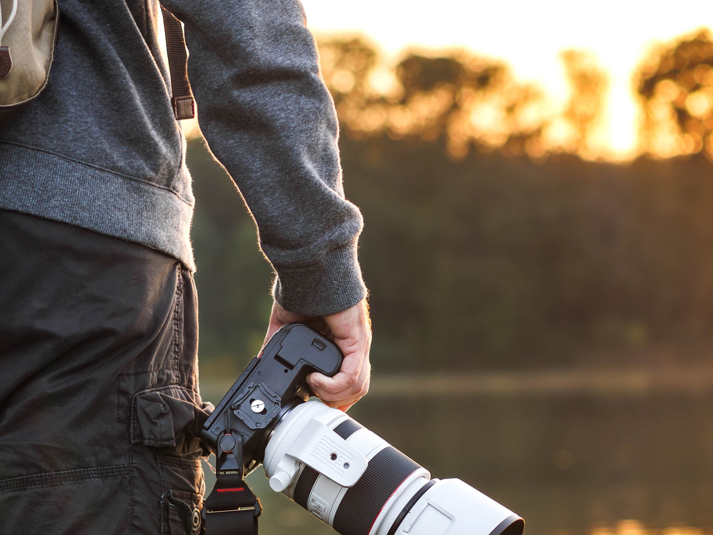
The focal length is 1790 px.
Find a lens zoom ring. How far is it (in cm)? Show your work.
Position in the image: (371, 493)
Edges: (343, 534), (400, 452)
Size in pixels = √((400 - 343)² + (534 - 452)²) = 100 px
Physical size ≈ 9.0 cm
Distance = focal length × physical size / size in pixels = 1790 × 9.0 / 100 = 161.1 cm
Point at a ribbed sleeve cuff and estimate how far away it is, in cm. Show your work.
Position in the image: (320, 284)
Edges: (273, 294), (362, 276)
Size in pixels = √((362 - 273)² + (294 - 276)²) = 91 px
Physical size ≈ 7.9 cm
Distance = focal length × physical size / size in pixels = 1790 × 7.9 / 91 = 155.4 cm
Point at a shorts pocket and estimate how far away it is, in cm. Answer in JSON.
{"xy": [165, 489], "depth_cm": 147.6}
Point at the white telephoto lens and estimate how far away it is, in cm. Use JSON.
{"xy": [394, 507], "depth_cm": 158.7}
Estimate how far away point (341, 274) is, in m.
1.550
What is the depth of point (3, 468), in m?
1.433
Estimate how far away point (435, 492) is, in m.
1.566
